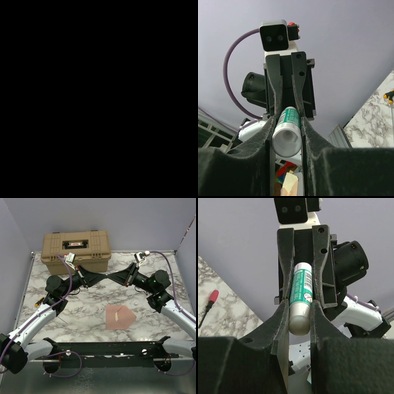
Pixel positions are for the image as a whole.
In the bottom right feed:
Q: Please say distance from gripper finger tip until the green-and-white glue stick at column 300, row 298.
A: 0.6 cm
